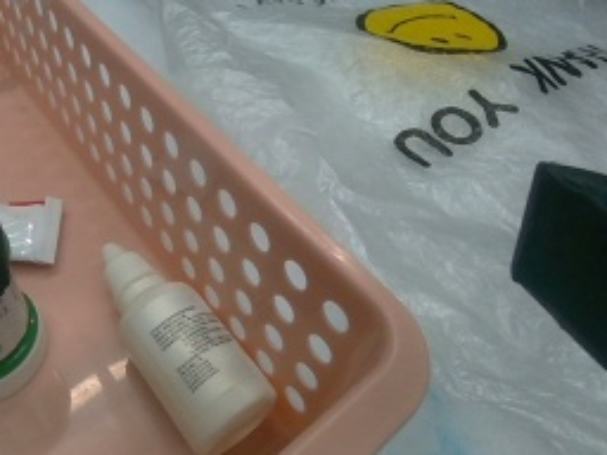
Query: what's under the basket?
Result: a crinkled white plastic bag
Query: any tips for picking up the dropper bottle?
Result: Grip it gently around the body, since it looks like soft plastic that could squeeze out its contents.
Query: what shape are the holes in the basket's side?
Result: They're oval.
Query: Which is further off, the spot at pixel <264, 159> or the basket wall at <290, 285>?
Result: spot at pixel <264, 159>
